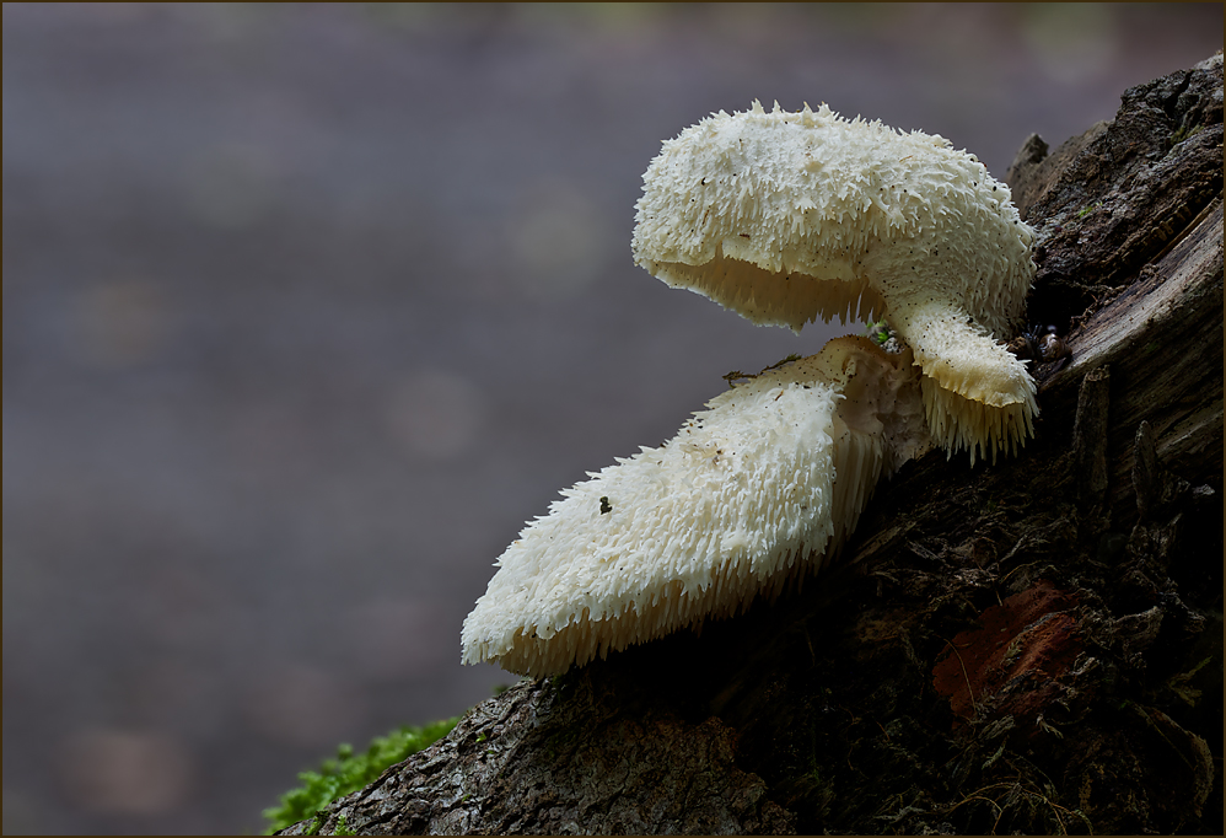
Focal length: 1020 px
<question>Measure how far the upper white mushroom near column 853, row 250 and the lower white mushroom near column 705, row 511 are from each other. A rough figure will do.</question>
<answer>53 mm.</answer>
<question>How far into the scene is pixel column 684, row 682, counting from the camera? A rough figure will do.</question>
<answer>190 mm.</answer>
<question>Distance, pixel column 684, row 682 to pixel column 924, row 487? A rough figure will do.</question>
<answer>56 mm.</answer>
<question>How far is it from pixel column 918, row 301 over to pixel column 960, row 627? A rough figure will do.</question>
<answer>56 mm.</answer>
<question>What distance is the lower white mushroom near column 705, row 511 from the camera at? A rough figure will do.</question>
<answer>165 mm.</answer>
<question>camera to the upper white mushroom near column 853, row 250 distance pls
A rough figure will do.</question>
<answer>178 mm.</answer>
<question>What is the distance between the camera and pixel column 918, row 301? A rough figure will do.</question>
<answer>177 mm.</answer>
